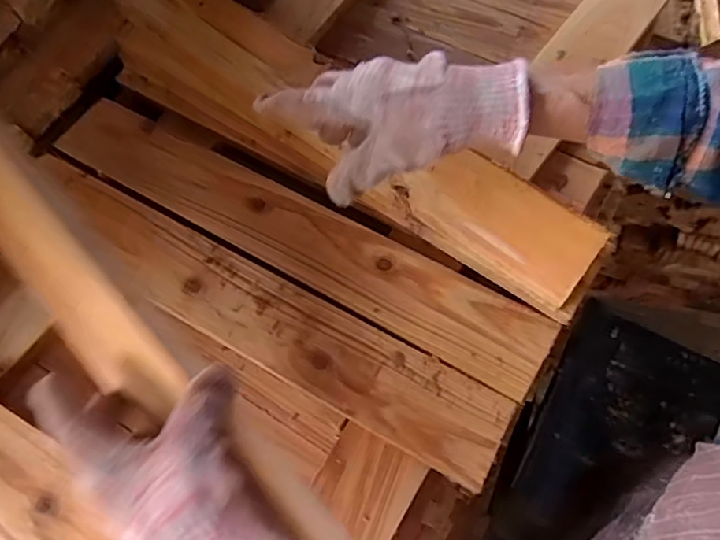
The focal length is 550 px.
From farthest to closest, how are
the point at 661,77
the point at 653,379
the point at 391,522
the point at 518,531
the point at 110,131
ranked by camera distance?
the point at 653,379 → the point at 518,531 → the point at 110,131 → the point at 391,522 → the point at 661,77

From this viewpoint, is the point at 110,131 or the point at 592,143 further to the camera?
the point at 110,131

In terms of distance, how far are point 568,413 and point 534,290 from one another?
95.6 cm

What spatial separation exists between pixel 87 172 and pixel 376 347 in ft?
1.08

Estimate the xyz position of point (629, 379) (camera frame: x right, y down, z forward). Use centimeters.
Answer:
(62.8, 25.6, 128.8)

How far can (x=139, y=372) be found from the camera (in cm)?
35.1

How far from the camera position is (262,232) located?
0.49 m

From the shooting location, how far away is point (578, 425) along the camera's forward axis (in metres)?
1.23

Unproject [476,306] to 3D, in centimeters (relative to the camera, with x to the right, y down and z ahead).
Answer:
(9.4, 3.0, 45.0)

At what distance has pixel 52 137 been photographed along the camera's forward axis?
58.1cm

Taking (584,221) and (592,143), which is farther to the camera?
(584,221)

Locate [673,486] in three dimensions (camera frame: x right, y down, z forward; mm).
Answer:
(182, 125, 321)

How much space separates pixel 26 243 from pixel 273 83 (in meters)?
0.24

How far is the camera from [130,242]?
0.50 m

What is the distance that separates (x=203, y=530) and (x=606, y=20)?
61.6 cm

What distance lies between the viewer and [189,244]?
492 millimetres

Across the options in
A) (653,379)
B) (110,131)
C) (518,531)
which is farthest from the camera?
(653,379)

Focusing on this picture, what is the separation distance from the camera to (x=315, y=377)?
43.5 cm

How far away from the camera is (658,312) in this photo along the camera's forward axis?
6.265ft

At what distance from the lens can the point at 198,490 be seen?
274 millimetres

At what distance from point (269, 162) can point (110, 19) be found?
0.799 feet

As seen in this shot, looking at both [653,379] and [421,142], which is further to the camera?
[653,379]

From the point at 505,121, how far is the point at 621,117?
2.82 inches
